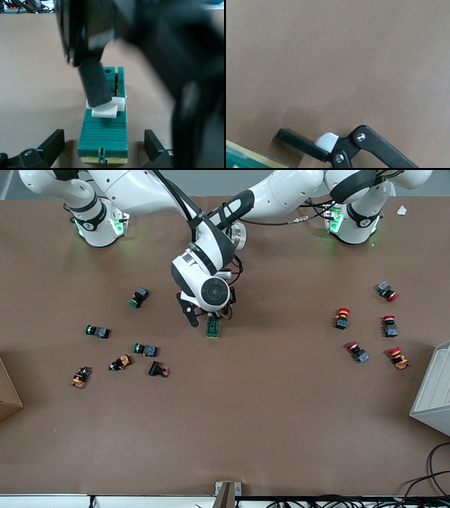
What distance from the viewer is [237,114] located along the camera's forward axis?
0.17 meters

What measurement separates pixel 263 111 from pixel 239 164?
0.147 feet

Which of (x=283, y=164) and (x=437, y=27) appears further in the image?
(x=437, y=27)

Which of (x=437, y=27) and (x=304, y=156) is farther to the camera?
(x=437, y=27)

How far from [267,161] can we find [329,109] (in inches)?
2.32

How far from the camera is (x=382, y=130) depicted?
22.1cm

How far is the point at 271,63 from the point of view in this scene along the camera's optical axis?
6.93 inches

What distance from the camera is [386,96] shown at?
21.9 cm

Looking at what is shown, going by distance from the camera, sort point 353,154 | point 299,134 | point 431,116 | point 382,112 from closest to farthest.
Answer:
point 353,154
point 299,134
point 382,112
point 431,116

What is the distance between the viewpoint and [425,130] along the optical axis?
9.56 inches

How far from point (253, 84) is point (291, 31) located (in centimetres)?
4.4

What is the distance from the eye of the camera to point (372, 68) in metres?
0.21

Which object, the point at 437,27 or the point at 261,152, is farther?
the point at 437,27

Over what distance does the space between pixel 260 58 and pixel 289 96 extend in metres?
0.03

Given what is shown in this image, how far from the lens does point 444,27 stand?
237mm

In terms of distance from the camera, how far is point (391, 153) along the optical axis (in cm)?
16.1

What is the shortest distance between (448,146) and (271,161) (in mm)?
179

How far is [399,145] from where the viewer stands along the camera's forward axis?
0.23 metres

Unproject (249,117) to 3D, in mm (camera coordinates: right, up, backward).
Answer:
(-60, -23, -173)

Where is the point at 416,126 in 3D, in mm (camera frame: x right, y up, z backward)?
(72, -39, -237)

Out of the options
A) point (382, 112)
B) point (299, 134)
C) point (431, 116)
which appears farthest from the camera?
point (431, 116)

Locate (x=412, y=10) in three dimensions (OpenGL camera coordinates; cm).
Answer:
(6.1, 6.1, -22.1)

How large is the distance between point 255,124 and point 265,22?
6.9cm
